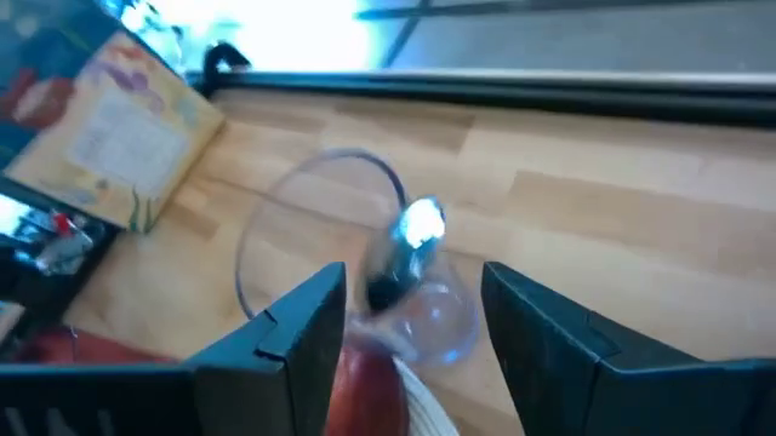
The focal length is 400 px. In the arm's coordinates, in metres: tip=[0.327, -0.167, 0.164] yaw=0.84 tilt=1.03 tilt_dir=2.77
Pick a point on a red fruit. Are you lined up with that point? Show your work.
Red fruit: at (367, 406)
Going straight down, the gripper lands at: (548, 380)
Offset right in the image ~ -0.090 m
Offset up in the image ~ -0.013 m
Image right, in the arm's axes = (cos(yaw), sin(yaw)) = (cos(0.84), sin(0.84)) = (0.667, 0.745)
Image up, in the arm's axes = (-sin(yaw), cos(yaw)) = (-0.745, 0.667)
Move = offset right * image right + offset up * image up = -0.090 * (0.667, 0.745) + (-0.013) * (-0.745, 0.667) = (-0.050, -0.076) m
Goal = tip + move = (0.327, -0.167) + (-0.050, -0.076) = (0.277, -0.243) m
Distance to move = sqrt((-0.050)**2 + (-0.076)**2) = 0.091 m
Lined up (within 0.02 m)? 0.091 >= 0.02, so no
